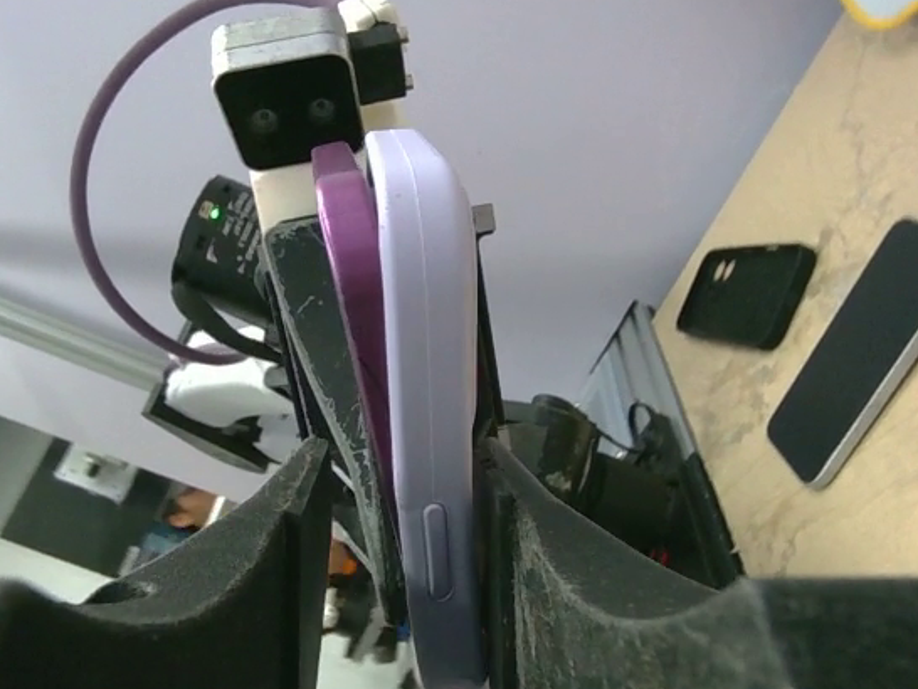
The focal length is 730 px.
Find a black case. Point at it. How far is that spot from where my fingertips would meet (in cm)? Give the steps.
Where the fingertips would meet: at (402, 451), depth ~ 15.0 cm
Black case: at (750, 281), depth ~ 53.8 cm
Forward = object depth - fingertip depth = 53.8 - 15.0 = 38.8 cm
Right of the fingertips ~ 25.3 cm
Down from the fingertips ~ -8.6 cm
Total distance = sqrt(forward**2 + right**2 + down**2) = sqrt(38.8**2 + 25.3**2 + (-8.6)**2) = 47.1 cm
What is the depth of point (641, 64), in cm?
63.2
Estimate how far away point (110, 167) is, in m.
0.741
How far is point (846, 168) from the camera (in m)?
0.483
